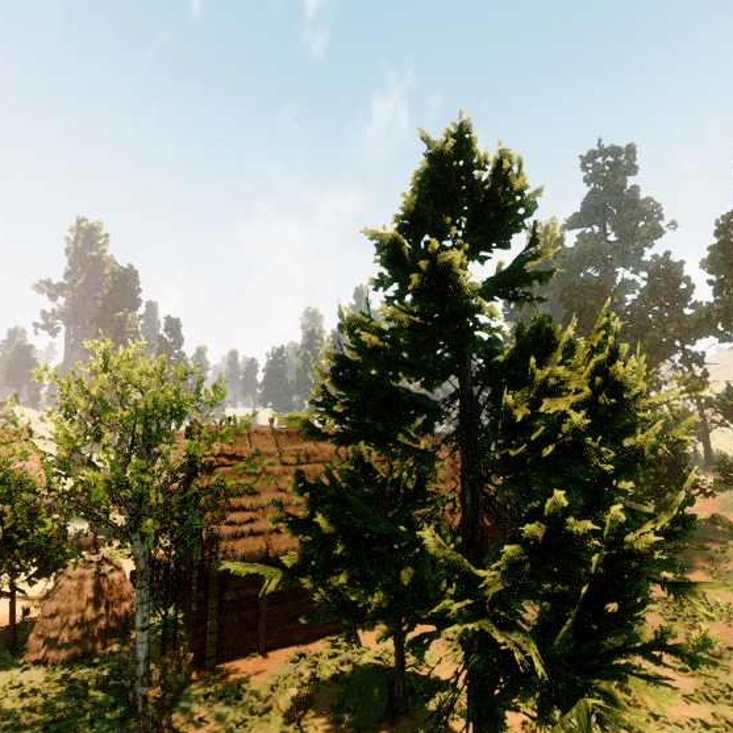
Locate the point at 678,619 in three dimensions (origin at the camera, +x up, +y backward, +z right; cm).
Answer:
(-1081, -1747, 1335)

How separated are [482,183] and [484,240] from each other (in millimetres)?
948

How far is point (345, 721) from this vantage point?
10348 millimetres

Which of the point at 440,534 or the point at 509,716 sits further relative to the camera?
the point at 509,716

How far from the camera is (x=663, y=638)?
12.3ft

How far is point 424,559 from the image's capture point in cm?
589

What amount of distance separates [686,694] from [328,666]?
1087 centimetres

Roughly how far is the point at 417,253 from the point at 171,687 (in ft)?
45.1

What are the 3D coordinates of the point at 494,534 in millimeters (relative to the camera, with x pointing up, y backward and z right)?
(-11028, -27073, 8366)

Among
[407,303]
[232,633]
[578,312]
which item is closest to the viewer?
[407,303]

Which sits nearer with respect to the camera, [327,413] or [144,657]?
[327,413]

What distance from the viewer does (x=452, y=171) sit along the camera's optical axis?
6094 millimetres

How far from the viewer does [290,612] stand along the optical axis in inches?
590

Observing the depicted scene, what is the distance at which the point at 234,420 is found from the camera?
13.8 m

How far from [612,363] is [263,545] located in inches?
522

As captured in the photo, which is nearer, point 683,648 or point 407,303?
point 683,648

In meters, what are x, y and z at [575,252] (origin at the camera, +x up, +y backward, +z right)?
(20.02, -73.99, 36.73)

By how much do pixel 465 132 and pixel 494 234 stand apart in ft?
5.13

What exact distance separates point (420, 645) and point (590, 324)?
2718 inches

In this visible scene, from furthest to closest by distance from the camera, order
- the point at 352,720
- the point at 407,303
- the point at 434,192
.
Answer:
the point at 352,720 > the point at 434,192 > the point at 407,303

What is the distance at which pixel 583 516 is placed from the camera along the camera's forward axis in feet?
14.4

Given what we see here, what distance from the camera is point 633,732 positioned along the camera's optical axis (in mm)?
2951

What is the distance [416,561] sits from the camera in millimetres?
5820
